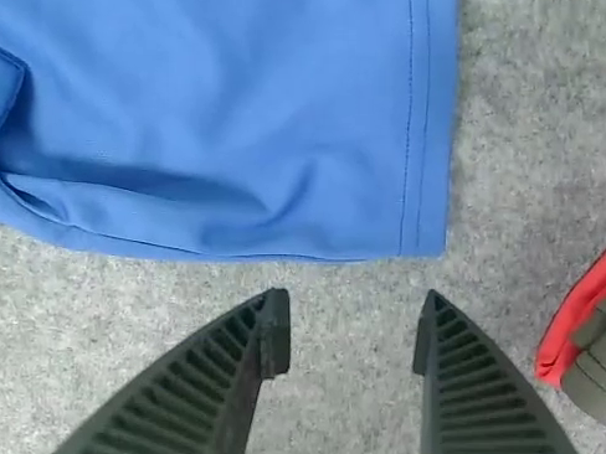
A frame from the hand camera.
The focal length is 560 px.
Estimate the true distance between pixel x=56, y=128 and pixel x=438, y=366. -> The real-world distance between pixel x=56, y=128 and pixel x=438, y=366 is approximately 7.7 inches.
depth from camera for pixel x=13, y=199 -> The photo places pixel x=13, y=199 at a depth of 9.3 inches.
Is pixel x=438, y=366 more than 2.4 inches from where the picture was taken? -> Yes.
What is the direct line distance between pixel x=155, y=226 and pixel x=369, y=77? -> In the real scene, pixel x=155, y=226 and pixel x=369, y=77 are separated by 4.4 inches, point to point.
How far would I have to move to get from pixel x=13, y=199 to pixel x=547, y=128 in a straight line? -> Pixel x=13, y=199 and pixel x=547, y=128 sit about 9.0 inches from each other.
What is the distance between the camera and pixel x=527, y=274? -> Pixel x=527, y=274 has a depth from the camera of 10.1 inches.
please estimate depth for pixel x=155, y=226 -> In this image, the depth of pixel x=155, y=226 is roughly 9.5 inches.
